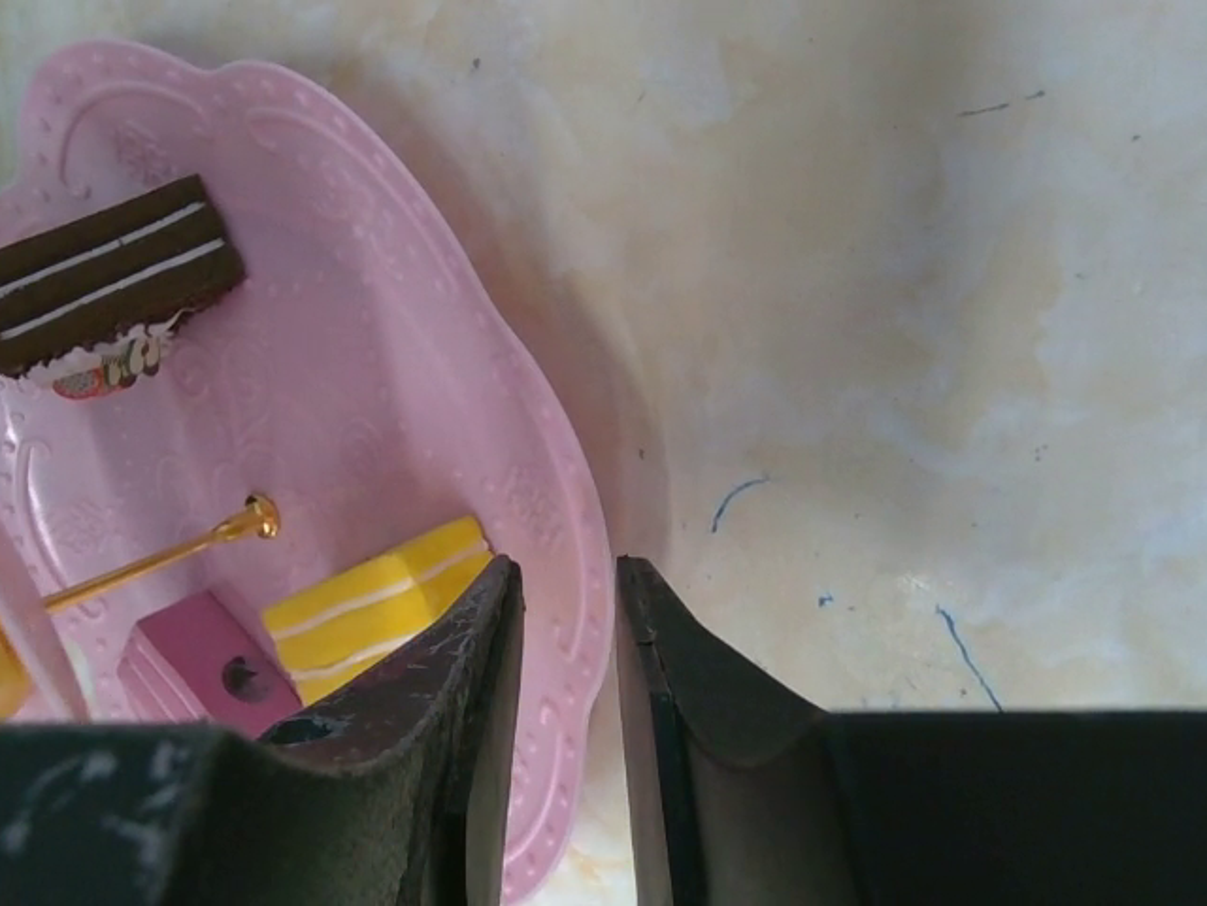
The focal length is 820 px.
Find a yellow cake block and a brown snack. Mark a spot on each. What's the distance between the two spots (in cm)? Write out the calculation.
Yellow cake block: pixel (357, 614), depth ≈ 19.6 cm
Brown snack: pixel (131, 268), depth ≈ 21.4 cm
Difference in the image plane ≈ 10.9 cm
Depth difference = 21.4 − 19.6 = 1.8 cm
Total distance = √(difference in the image plane² + depth difference²) = √(10.9² + 1.8²) = 11.0 cm
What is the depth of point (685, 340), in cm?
16.8
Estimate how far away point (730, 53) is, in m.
0.148
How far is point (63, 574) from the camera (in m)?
0.307
